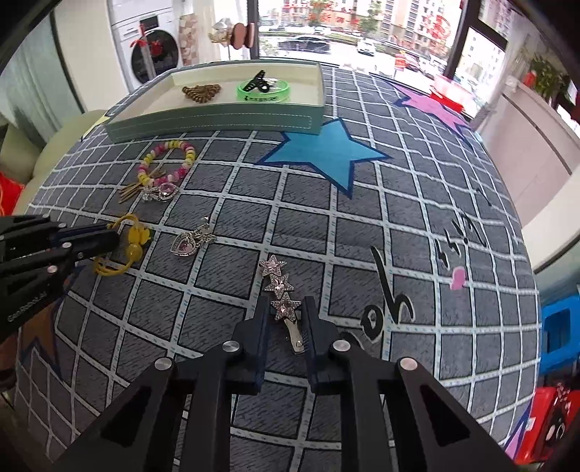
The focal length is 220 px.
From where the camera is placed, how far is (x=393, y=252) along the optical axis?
5.86 inches

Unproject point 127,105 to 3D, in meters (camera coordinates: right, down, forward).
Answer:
(-0.241, -0.219, 0.224)

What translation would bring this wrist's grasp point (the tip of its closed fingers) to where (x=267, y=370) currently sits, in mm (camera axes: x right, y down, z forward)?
(-10, 32, -17)

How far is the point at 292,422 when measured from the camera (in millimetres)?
97

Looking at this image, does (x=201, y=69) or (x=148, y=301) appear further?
(x=201, y=69)

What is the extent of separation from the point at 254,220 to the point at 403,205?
0.127 m

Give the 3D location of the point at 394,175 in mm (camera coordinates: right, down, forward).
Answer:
(107, -70, 189)

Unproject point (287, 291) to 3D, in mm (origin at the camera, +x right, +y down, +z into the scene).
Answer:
(2, 26, 131)

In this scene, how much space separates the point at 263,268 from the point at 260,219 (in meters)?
0.039

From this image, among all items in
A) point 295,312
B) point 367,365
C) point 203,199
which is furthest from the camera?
point 203,199

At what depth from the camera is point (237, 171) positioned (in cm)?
18.4

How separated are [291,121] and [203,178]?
0.349 feet

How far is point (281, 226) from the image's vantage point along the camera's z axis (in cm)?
15.7

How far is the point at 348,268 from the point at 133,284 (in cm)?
15.2

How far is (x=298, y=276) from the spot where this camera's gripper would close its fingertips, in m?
0.023

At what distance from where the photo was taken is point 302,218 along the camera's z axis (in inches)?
6.34

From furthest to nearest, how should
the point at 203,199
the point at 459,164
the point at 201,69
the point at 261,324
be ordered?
the point at 201,69, the point at 459,164, the point at 203,199, the point at 261,324

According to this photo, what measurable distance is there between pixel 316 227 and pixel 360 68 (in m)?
1.928

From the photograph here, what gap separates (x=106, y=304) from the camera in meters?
0.123

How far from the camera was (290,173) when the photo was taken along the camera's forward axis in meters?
0.184

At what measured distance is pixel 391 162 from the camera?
200mm

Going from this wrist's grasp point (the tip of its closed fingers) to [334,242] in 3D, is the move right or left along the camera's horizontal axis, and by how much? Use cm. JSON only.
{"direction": "right", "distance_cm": 3.4}

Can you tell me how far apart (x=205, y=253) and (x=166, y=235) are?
38mm

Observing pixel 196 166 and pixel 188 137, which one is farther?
pixel 188 137

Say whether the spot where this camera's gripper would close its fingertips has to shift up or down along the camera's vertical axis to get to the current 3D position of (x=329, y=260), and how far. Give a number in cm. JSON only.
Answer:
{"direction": "up", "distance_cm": 2.8}

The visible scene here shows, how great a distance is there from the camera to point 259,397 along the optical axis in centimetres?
10.4

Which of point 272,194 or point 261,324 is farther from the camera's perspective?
point 272,194
